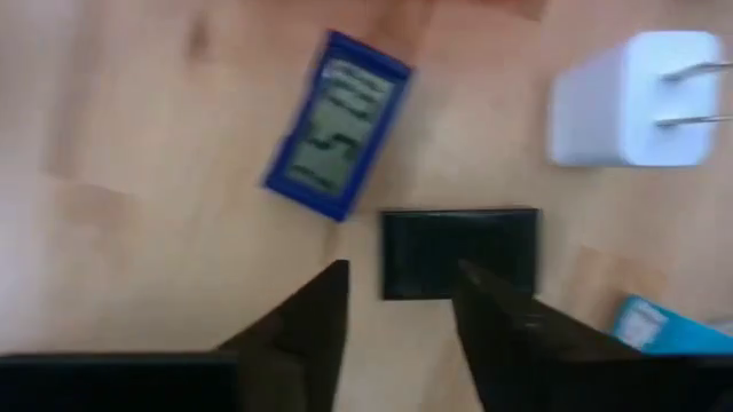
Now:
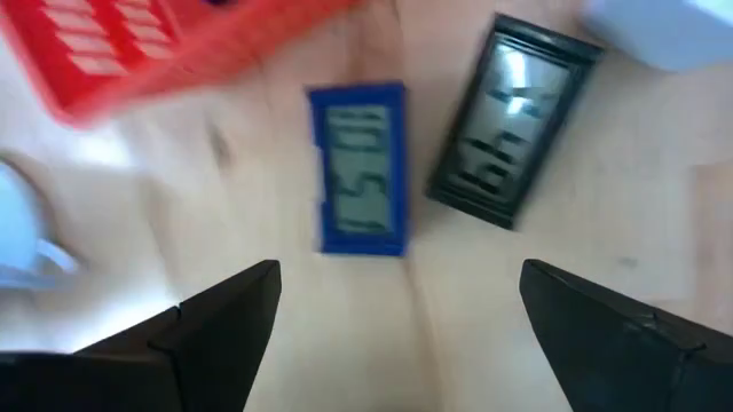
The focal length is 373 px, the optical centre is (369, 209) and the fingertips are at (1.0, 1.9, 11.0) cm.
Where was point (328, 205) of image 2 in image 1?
[290, 145]
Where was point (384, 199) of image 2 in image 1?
[347, 164]
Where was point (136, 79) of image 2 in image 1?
out of view
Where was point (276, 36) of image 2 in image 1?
out of view
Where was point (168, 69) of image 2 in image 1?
out of view
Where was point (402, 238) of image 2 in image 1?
[348, 205]
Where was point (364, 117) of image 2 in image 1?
[365, 83]
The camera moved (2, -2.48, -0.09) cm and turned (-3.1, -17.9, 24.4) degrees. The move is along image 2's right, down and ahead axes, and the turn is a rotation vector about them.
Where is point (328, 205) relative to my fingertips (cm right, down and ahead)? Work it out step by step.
Same point in image 1: (290, 145)
Lens distortion: small
Corrected for the turn = (290, 145) rotated by (3.1, 17.9, -24.4) degrees = (381, 140)
Parallax in y = 140 - 205 = -65 px
Pixels from centre = 140 - 209 = -69 px
Depth = (focal length · move down - pixels from centre · move ahead) / parallax = (373 · (-2.48) - (-69) · (-0.09)) / (-65) = (-925.04 - 6.21) / (-65) = -931.25 / (-65) = 14.3 cm
Right of the camera = (x - centre x) · depth / focal length = (328 - 369) · 14.3 / 373 = -1.6 cm
Down from the camera = (y - centre y) · depth / focal length = (205 - 209) · 14.3 / 373 = -0.2 cm
From the fingertips = (right, down, depth) - fingertips = (-1.6, -0.2, 14.3) - (1.0, 1.9, 11.0) = (-2.6, -2.1, 3.3) cm
Is that point where the fingertips would close? no
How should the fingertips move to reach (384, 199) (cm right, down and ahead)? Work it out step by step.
Same point in image 1: (347, 164)
Lens distortion: small
Corrected for the turn = (347, 164) rotated by (3.1, 17.9, -24.4) degrees = (440, 131)
Parallax in y = 131 - 199 = -68 px
Pixels from centre = 131 - 209 = -78 px
Depth = (focal length · move down - pixels from centre · move ahead) / parallax = (373 · (-2.48) - (-78) · (-0.09)) / (-68) = (-925.04 - 7.02) / (-68) = -932.06 / (-68) = 13.7 cm
Right of the camera = (x - centre x) · depth / focal length = (384 - 369) · 13.7 / 373 = 0.6 cm
Down from the camera = (y - centre y) · depth / focal length = (199 - 209) · 13.7 / 373 = -0.4 cm
From the fingertips = (right, down, depth) - fingertips = (0.6, -0.4, 13.7) - (1.0, 1.9, 11.0) = (-0.4, -2.3, 2.7) cm
Is that point where the fingertips would close? no
